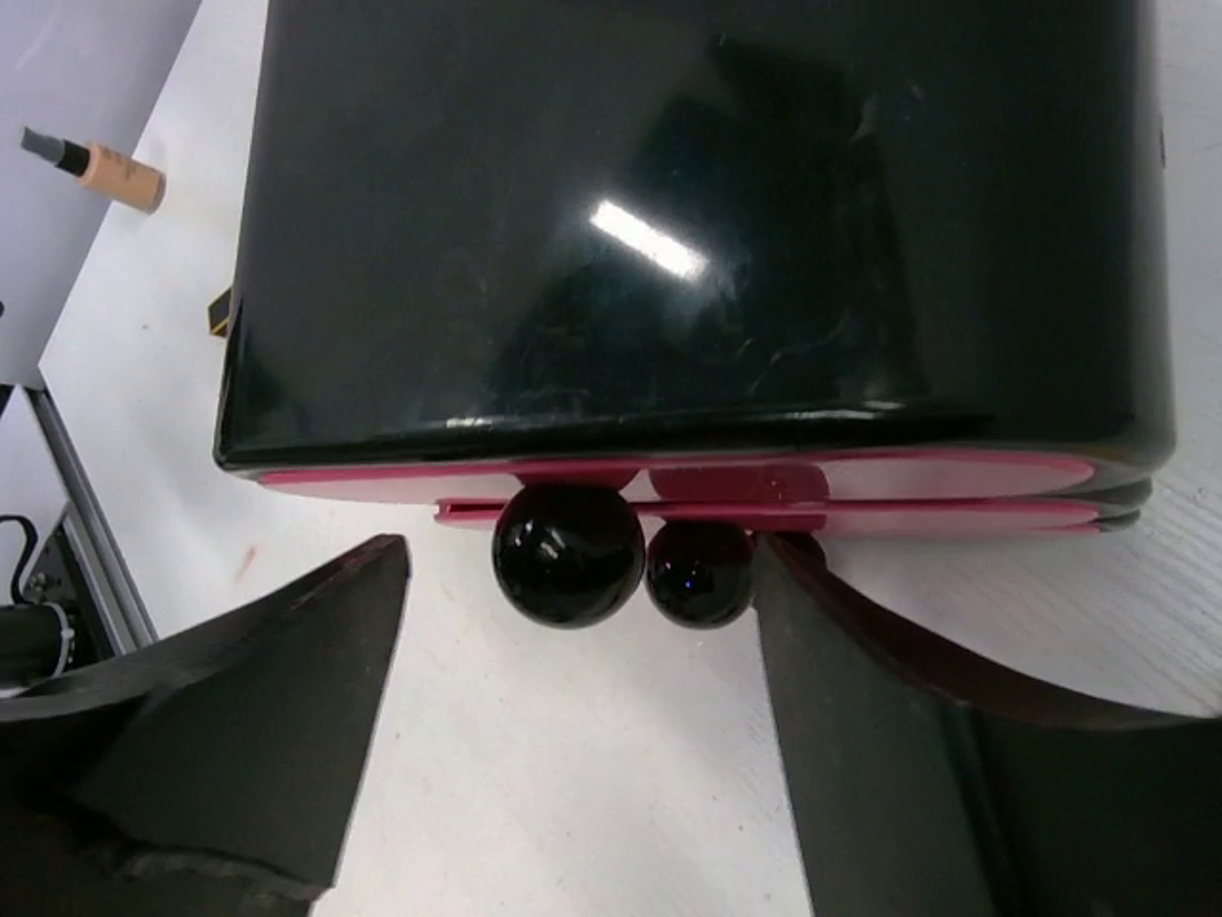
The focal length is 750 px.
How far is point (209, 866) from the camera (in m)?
0.078
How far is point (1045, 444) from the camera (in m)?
0.088
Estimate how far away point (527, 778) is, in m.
0.331
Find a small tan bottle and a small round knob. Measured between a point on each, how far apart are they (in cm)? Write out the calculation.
Small tan bottle: pixel (104, 170), depth: about 57.5 cm
Small round knob: pixel (566, 543), depth: about 14.1 cm
Gap in the image plane: about 45.8 cm
Depth gap = 57.5 - 14.1 = 43.4 cm
Straight-line distance = sqrt(gap in the image plane^2 + depth gap^2) = sqrt(45.8^2 + 43.4^2) = 63.1 cm
